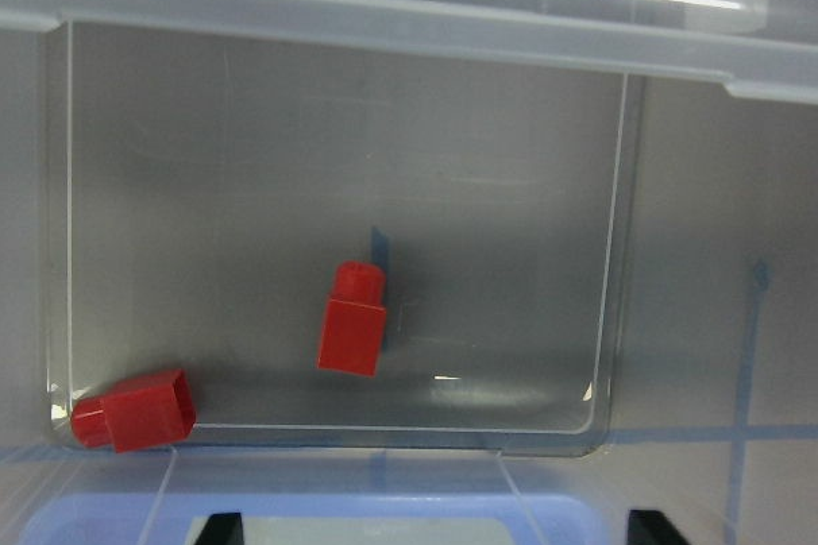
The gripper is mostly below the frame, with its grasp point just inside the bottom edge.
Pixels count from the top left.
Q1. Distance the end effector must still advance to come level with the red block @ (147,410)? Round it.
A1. About 6 in.

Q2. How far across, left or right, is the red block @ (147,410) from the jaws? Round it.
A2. 5 in to the left, approximately.

